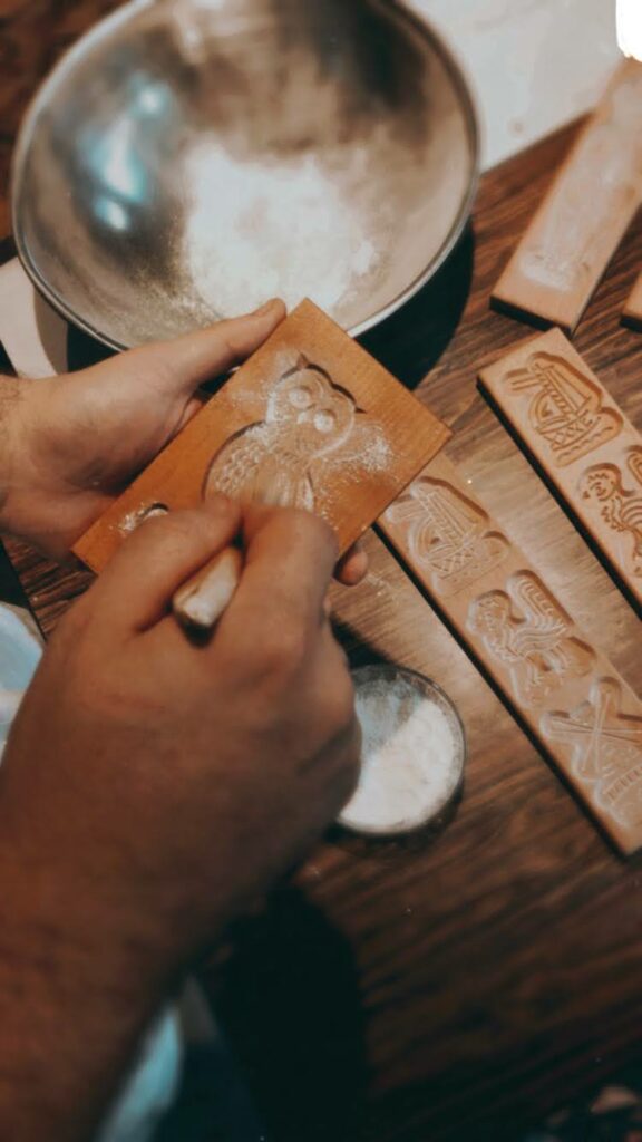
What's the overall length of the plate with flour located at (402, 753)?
approximately 3.0 inches

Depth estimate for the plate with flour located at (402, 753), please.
approximately 18.2 inches

